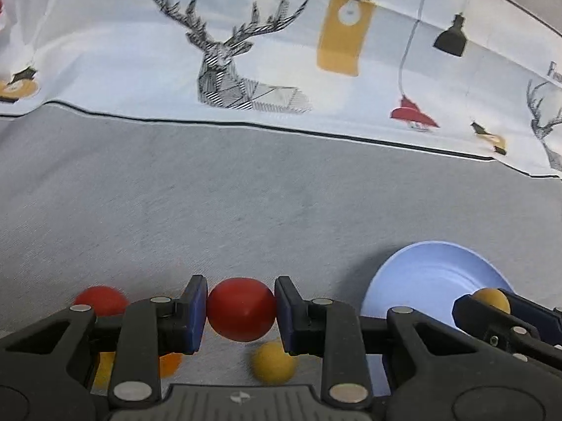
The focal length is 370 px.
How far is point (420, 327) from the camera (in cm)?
8.5
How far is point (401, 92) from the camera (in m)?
0.461
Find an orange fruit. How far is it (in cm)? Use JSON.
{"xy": [169, 364], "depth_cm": 19.1}
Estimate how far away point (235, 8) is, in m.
0.401
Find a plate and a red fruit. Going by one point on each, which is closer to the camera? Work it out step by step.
Plate: at (426, 281), depth ≈ 28.1 cm
Red fruit: at (242, 309), depth ≈ 13.7 cm
Depths: 13.7 < 28.1
Closer to the camera: red fruit
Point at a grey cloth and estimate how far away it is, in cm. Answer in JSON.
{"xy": [204, 211], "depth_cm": 28.4}
